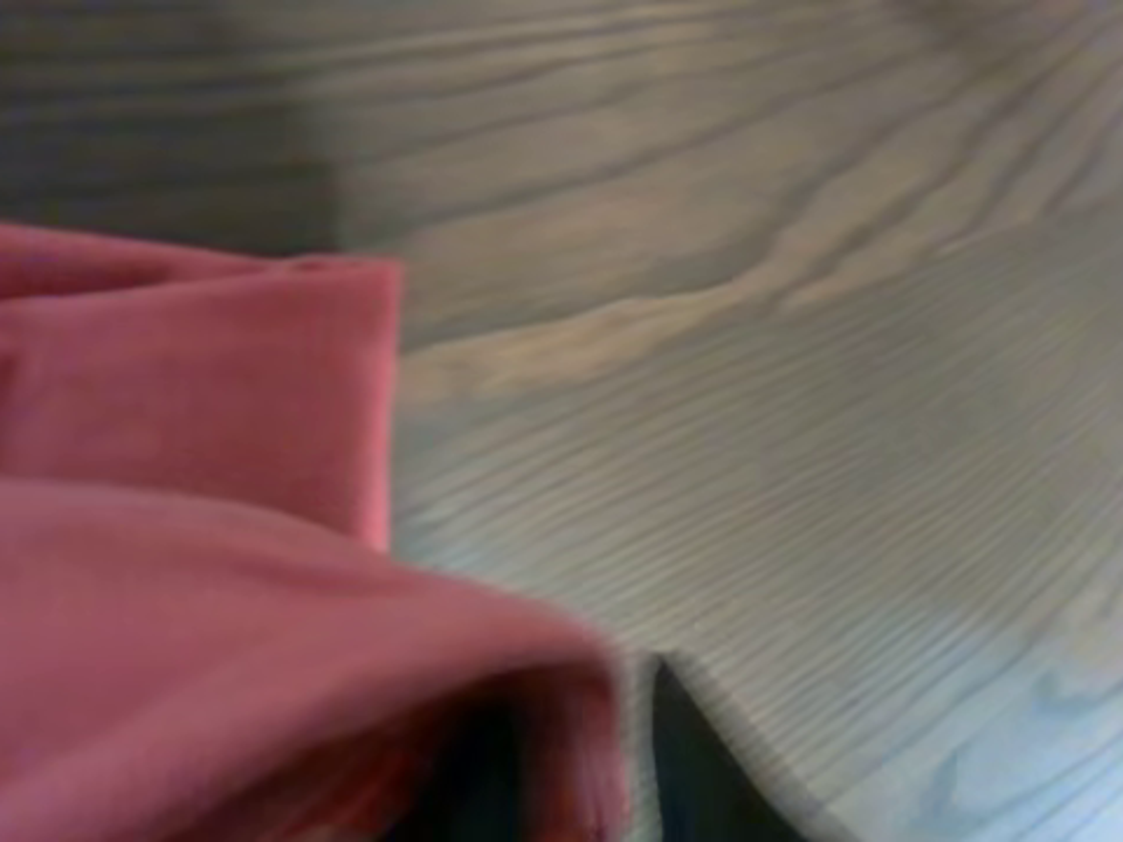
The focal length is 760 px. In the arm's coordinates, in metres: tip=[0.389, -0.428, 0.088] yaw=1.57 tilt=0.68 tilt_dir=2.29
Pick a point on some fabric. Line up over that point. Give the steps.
Fabric: pixel (148, 658)
Spot straight below the gripper: (429, 593)
Offset right in the picture ≈ -0.046 m
Offset up in the picture ≈ -0.004 m
Picture right, in the arm's axes = (cos(yaw), sin(yaw)) = (cos(1.57), sin(1.57)) = (0.001, 1.000)
Picture up, in the arm's axes = (-sin(yaw), cos(yaw)) = (-1.000, 0.001)
Move = offset right × picture right + offset up × picture up = -0.046 × (0.001, 1.000) + (-0.004) × (-1.000, 0.001) = (0.004, -0.046) m
Goal = tip + move = (0.389, -0.428) + (0.004, -0.046) = (0.393, -0.474) m
Distance to move = √(0.004² + (-0.046)²) = 0.046 m
Lined up before moving (within 0.02 m)? 0.046 ≥ 0.02, so no
